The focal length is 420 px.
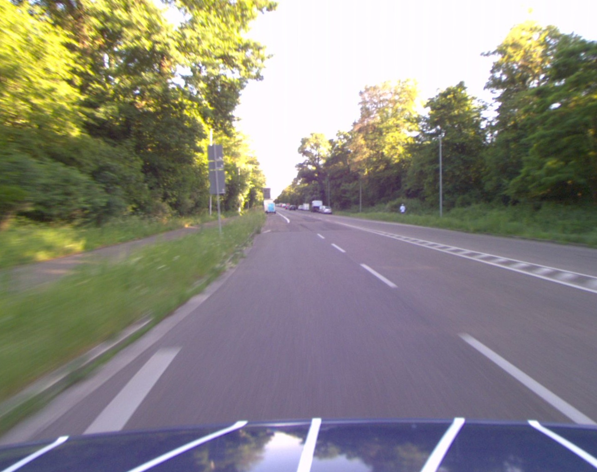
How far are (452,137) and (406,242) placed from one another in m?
33.9

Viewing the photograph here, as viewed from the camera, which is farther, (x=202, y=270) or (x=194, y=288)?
(x=202, y=270)

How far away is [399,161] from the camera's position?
72983mm

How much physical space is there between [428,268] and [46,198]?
461 inches

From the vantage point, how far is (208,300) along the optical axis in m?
7.96

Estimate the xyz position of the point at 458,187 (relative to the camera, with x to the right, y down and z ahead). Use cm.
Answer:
(2015, -612, 5186)

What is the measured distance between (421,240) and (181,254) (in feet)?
34.9

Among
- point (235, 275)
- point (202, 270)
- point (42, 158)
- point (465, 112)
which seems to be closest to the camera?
point (202, 270)

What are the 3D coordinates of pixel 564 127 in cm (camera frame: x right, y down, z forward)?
(1646, -669, 2494)

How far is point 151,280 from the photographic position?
7643mm

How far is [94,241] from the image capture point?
1497 cm

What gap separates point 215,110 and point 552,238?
19.1 metres

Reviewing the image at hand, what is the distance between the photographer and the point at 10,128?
18718 millimetres

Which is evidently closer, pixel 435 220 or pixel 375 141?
pixel 435 220

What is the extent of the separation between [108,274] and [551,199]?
30.6m

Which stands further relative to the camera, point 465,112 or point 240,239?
point 465,112

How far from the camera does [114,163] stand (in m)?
19.1

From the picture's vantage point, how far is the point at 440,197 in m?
46.6

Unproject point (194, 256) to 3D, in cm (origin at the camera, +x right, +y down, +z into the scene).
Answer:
(-223, 42, 933)

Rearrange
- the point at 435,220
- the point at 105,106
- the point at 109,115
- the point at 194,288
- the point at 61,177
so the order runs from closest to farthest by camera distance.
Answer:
the point at 194,288 < the point at 61,177 < the point at 109,115 < the point at 105,106 < the point at 435,220

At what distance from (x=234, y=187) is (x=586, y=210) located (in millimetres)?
35454

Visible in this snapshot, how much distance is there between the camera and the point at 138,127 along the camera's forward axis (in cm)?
2600

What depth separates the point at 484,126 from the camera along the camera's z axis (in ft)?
153
